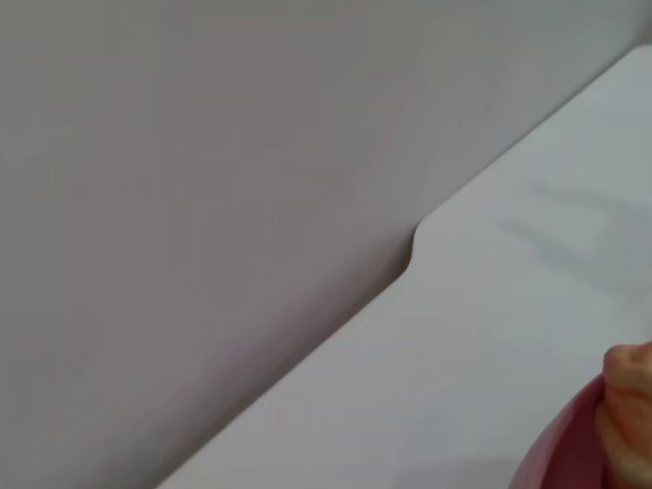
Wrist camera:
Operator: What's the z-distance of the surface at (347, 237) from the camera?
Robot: The depth is 16.7 in.
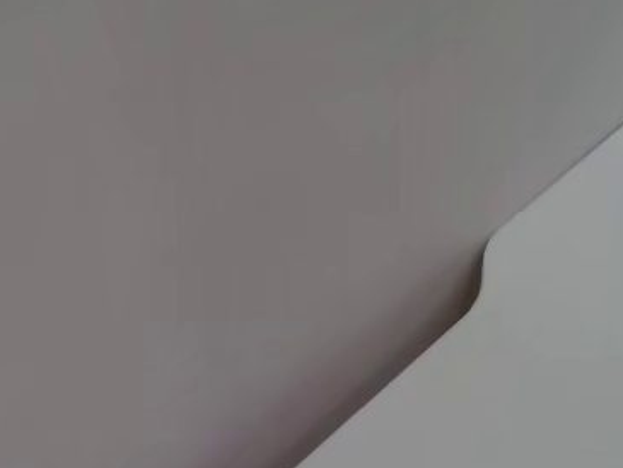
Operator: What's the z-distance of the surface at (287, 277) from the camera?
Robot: The depth is 15.8 in.
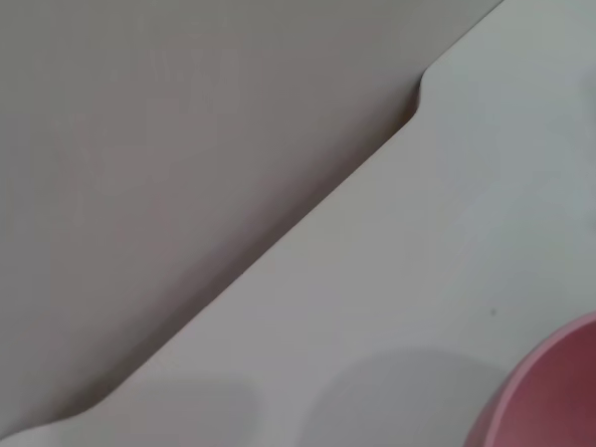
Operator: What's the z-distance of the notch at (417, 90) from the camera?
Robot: The depth is 20.2 in.
